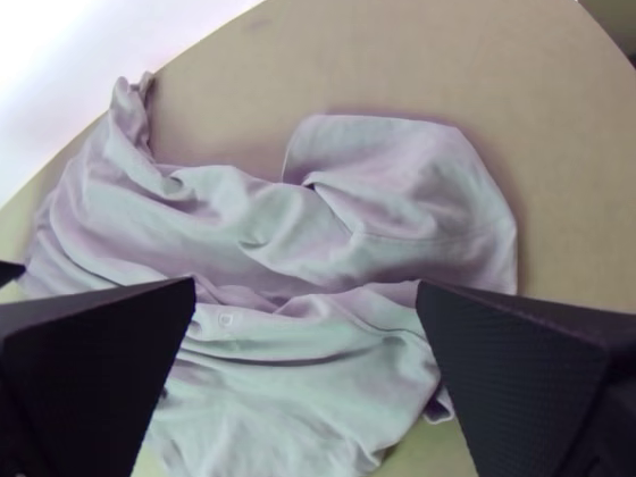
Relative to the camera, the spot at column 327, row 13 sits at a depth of 365 mm.
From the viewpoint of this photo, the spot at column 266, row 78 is 378 mm away.
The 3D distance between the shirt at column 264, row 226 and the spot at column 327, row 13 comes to 241 mm.
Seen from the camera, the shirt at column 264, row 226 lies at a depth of 310 mm.
